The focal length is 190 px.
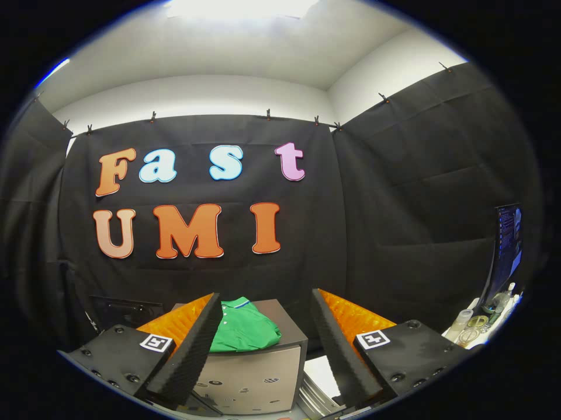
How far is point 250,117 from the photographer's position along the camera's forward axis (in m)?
1.247

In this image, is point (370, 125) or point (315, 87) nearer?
point (370, 125)

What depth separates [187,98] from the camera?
120.3 cm

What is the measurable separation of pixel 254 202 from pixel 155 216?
0.623 meters

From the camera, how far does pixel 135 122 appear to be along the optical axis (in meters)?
0.958

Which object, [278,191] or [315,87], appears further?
[315,87]

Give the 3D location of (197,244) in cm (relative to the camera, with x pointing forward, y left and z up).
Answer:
(99.4, 47.3, -22.6)

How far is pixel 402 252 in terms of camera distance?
2.960 feet

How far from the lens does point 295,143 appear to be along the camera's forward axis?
132.5 centimetres

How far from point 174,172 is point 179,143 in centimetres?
24.8

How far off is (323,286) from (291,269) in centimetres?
30.0

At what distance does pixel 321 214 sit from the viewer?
128.4cm

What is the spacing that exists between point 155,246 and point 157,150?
28.22 inches

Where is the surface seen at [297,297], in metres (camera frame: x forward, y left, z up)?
(1.128, -0.125, -0.672)

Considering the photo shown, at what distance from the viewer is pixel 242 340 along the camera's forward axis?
363mm

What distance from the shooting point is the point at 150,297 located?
0.832 m
